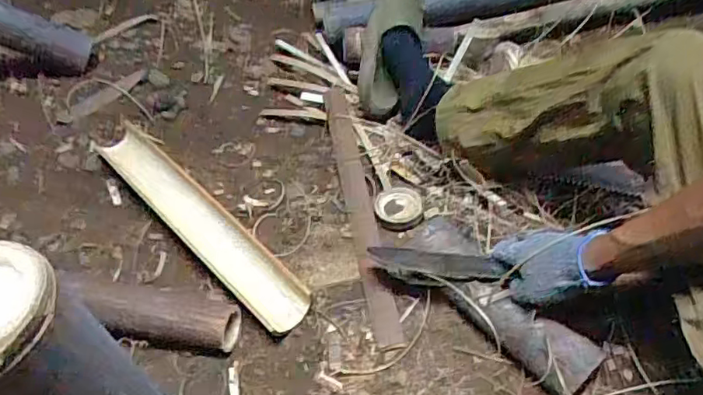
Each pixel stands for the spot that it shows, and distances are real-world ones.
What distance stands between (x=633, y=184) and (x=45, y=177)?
944 mm

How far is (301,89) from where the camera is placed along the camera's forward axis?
1.05m

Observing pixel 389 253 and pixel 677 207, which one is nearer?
pixel 677 207

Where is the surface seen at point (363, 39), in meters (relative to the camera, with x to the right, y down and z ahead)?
(0.021, -0.276, 1.015)

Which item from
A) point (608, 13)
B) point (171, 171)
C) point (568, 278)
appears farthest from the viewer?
point (608, 13)

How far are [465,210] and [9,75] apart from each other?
3.108ft

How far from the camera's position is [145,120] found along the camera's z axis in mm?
1067

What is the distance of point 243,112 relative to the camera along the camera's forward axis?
106.6 cm

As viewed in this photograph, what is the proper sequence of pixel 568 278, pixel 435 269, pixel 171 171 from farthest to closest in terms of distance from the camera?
pixel 171 171 > pixel 435 269 > pixel 568 278

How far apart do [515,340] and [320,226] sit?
0.33 m

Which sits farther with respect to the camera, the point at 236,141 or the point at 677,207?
the point at 236,141

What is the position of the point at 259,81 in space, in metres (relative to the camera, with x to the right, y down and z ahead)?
(-0.174, -0.219, 1.099)

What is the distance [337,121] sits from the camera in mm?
977

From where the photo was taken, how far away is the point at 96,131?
104.3cm

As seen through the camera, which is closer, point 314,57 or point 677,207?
point 677,207

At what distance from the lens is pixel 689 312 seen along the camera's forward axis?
0.56 metres

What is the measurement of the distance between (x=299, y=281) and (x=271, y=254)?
6.1 cm

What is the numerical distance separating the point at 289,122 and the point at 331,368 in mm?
454

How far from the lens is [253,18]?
1.23 meters

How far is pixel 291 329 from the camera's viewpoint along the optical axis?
778 millimetres

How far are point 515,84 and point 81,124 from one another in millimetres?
764

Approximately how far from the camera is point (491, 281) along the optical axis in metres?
0.72

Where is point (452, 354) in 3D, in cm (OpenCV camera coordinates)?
(12.8, 19.8, 73.3)
